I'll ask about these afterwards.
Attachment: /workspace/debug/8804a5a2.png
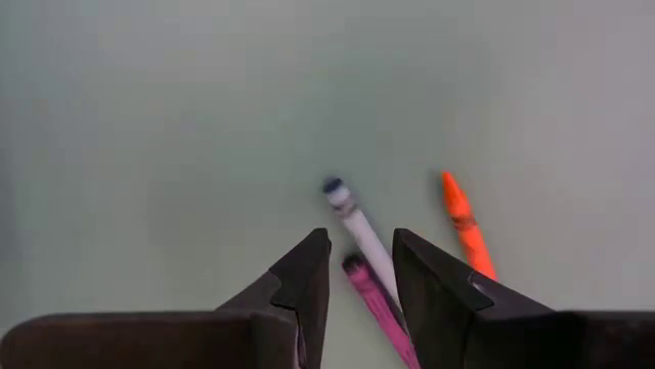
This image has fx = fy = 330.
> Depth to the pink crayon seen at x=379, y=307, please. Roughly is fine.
Roughly 12 cm from the viewpoint.
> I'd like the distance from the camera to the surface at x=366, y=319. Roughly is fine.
About 13 cm from the camera.
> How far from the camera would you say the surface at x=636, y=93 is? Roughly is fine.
I'd estimate 12 cm.
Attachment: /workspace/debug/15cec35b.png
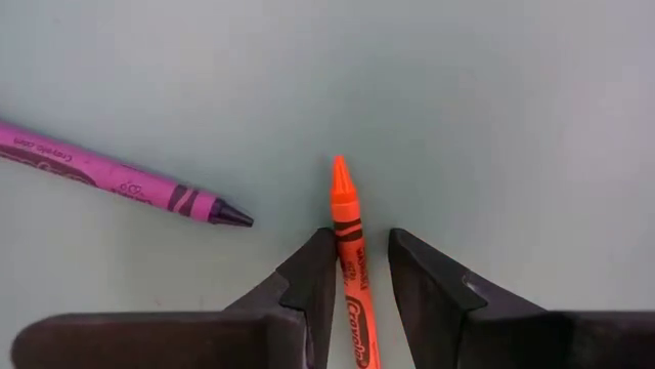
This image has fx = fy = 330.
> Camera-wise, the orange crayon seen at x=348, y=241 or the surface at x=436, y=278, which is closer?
The closer one is the surface at x=436, y=278.
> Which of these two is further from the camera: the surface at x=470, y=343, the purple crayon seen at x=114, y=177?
The purple crayon seen at x=114, y=177 is further.
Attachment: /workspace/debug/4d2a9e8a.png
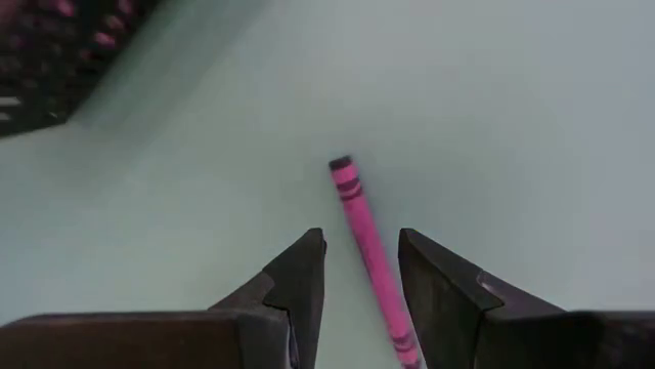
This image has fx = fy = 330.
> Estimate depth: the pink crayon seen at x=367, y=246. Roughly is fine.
10 cm.
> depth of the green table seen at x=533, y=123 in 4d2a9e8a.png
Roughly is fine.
That's 10 cm.
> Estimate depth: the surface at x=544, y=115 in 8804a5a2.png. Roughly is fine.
Maybe 11 cm.
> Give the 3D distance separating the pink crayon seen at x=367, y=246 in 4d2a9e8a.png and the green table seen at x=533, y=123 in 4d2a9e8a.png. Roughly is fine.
They're about 6 cm apart.
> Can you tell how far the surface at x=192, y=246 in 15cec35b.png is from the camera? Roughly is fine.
About 11 cm.
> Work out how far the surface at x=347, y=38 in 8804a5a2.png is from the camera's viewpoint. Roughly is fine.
That's 9 cm.
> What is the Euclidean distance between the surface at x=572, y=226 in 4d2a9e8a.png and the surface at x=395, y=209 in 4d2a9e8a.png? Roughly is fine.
About 5 cm.
